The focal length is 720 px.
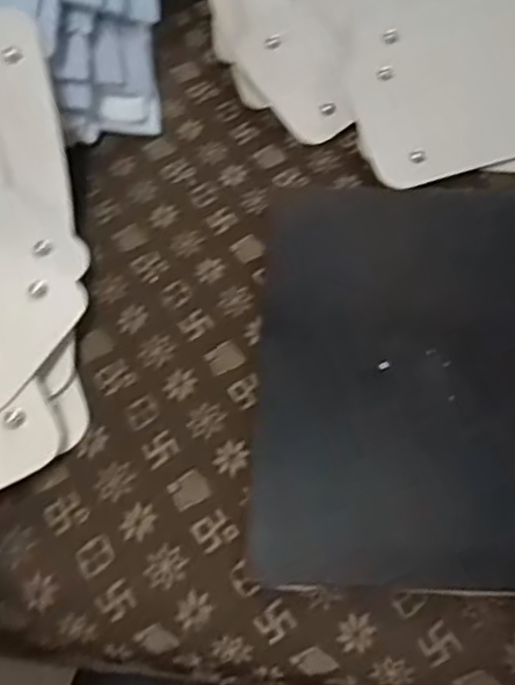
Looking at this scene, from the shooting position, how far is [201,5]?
0.663 meters

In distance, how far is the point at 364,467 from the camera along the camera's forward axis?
475 mm

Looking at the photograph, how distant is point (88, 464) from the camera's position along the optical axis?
480 mm

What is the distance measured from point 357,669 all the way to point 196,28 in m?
0.541

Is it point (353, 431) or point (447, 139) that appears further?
point (447, 139)

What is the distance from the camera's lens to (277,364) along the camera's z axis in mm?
500

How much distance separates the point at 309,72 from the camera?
1.948ft

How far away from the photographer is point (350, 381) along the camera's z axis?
1.609 ft

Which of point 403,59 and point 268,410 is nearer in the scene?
point 268,410

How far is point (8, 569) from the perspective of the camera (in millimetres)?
456

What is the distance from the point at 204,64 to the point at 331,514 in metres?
0.410

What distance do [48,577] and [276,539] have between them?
13.8cm

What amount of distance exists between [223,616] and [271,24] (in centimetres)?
46.7

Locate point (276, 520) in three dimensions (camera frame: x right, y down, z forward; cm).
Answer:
(1.3, 10.9, 46.0)

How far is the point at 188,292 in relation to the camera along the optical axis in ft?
1.762

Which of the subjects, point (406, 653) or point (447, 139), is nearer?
point (406, 653)

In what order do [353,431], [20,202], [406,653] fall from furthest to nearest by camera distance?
[20,202] → [353,431] → [406,653]

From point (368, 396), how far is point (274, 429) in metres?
0.067

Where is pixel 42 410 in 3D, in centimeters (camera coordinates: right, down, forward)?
(-13.8, 4.3, 47.8)

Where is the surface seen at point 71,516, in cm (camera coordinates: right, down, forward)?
(-11.5, 10.6, 46.7)

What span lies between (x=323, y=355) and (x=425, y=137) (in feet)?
0.668

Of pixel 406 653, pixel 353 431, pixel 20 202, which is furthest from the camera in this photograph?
pixel 20 202

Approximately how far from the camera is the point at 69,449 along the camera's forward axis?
481 mm
